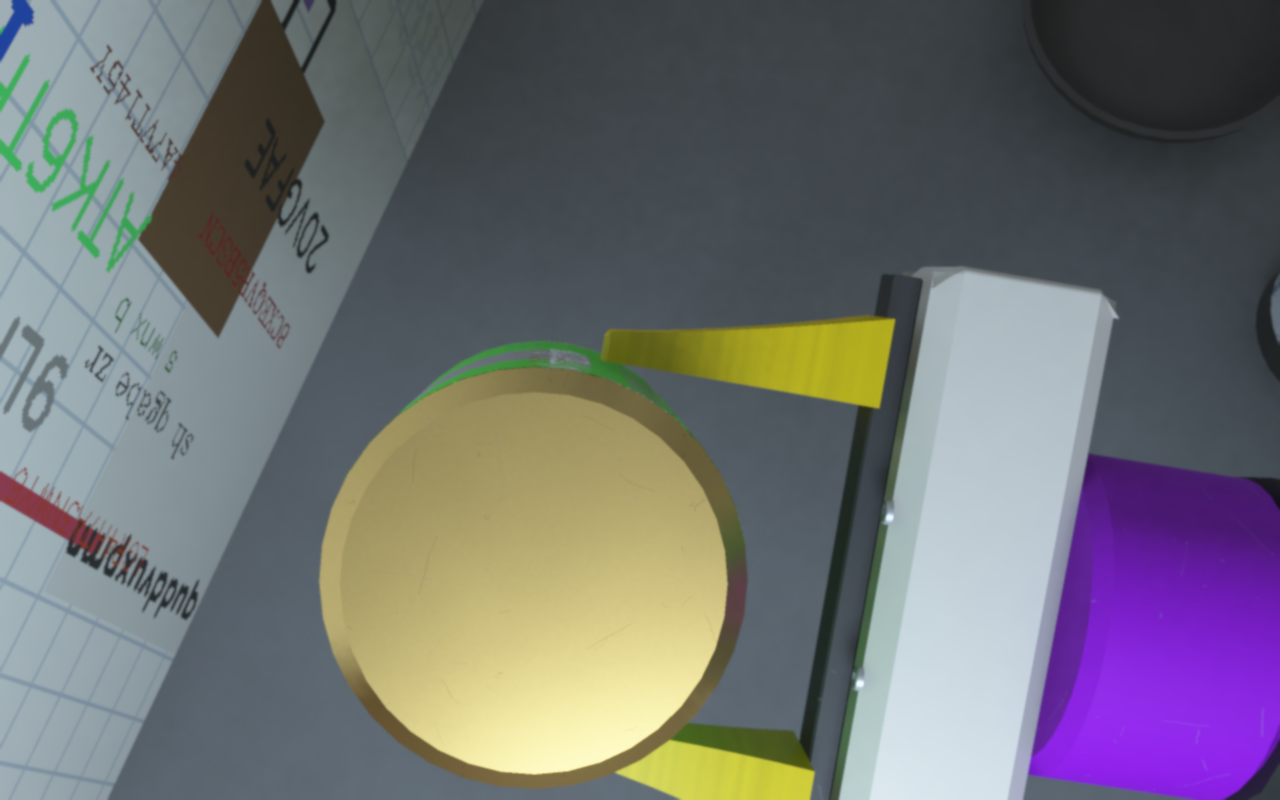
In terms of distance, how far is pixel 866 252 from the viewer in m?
0.563

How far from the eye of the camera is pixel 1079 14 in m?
0.583

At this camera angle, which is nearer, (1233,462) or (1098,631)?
(1098,631)

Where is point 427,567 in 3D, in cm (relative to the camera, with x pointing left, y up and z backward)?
(3.6, -2.8, -26.6)

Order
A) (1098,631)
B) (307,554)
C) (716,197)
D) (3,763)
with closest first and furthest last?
(1098,631)
(3,763)
(307,554)
(716,197)

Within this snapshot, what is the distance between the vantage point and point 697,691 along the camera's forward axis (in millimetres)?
271

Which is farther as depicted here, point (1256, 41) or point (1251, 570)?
point (1256, 41)

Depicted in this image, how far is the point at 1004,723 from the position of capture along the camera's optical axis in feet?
1.020

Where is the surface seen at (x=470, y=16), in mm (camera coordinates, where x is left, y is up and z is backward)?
(64, 144, -588)

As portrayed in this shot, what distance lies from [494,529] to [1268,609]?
0.490 ft

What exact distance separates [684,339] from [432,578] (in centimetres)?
7.8

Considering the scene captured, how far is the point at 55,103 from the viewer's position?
1.105ft

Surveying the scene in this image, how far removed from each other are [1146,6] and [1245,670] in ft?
1.171

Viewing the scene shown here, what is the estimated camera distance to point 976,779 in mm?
312

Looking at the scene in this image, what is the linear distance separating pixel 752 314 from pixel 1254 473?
0.592ft

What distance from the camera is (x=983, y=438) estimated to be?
306 millimetres

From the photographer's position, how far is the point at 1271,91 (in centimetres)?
55.5

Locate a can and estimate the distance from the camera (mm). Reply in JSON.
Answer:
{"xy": [534, 570], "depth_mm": 267}
